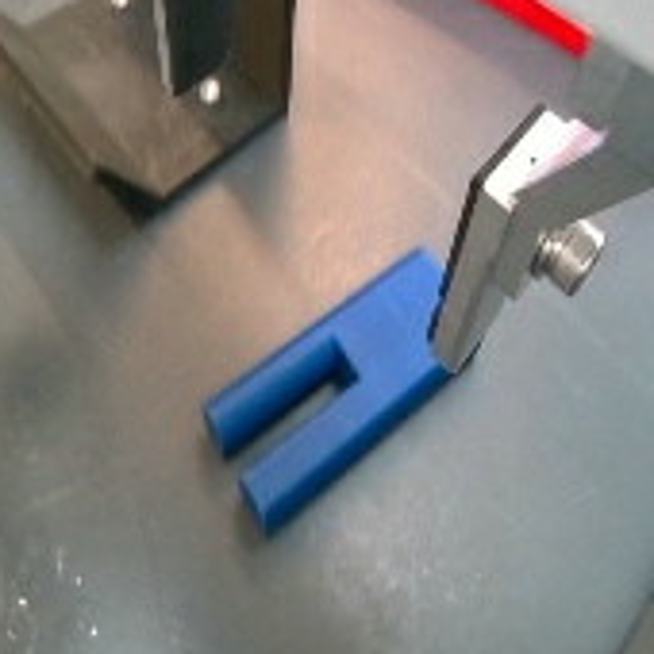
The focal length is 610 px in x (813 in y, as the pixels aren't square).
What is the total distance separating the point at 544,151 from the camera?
10.7 cm

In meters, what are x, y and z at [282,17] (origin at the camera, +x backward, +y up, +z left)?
(-0.256, 0.101, 0.019)

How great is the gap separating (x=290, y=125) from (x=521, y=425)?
14.7 centimetres

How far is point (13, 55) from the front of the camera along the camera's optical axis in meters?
0.236

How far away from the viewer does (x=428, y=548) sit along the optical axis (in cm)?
20.5

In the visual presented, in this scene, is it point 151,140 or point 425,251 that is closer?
point 425,251

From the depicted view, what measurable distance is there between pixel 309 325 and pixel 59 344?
0.095 metres

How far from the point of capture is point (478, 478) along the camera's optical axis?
0.218m

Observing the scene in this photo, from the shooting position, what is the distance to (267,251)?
0.829ft

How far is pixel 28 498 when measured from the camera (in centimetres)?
19.5

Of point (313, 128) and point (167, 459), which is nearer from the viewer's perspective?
point (167, 459)

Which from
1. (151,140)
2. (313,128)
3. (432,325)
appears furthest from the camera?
(313,128)

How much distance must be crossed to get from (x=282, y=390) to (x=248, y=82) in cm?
13.3

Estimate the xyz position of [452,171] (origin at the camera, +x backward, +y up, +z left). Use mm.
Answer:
(-286, 55, -58)

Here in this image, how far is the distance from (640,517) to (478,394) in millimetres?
61

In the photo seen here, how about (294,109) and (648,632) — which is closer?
(648,632)

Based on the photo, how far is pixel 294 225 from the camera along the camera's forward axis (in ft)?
0.855

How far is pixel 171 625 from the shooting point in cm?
18.4

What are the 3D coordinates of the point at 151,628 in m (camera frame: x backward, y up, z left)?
(-0.183, -0.070, 0.054)

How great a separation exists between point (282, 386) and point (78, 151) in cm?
10.1

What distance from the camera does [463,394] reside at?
23.3 cm

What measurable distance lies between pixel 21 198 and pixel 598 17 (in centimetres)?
24.7

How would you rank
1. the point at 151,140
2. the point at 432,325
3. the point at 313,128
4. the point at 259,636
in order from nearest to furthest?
the point at 432,325 < the point at 259,636 < the point at 151,140 < the point at 313,128
